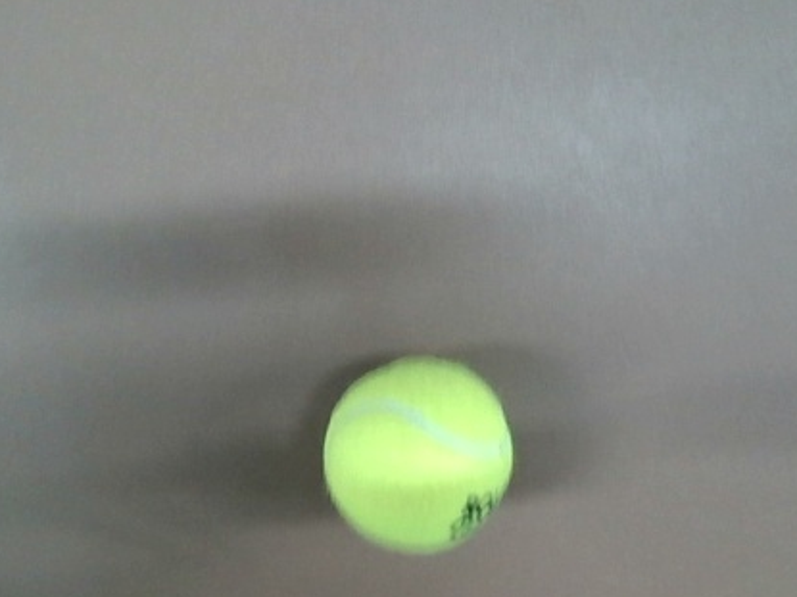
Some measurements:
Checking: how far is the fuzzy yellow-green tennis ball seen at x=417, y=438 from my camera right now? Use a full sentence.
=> The range from the camera to the fuzzy yellow-green tennis ball seen at x=417, y=438 is 9.8 inches.
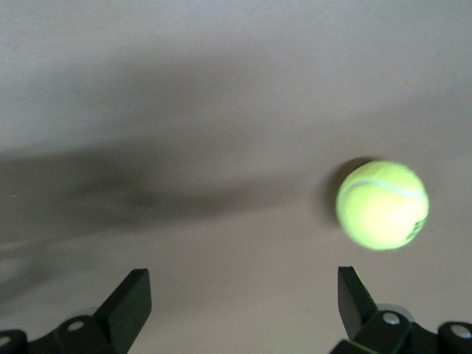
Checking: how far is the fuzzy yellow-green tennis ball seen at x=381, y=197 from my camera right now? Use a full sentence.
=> The range from the camera to the fuzzy yellow-green tennis ball seen at x=381, y=197 is 9.0 inches.
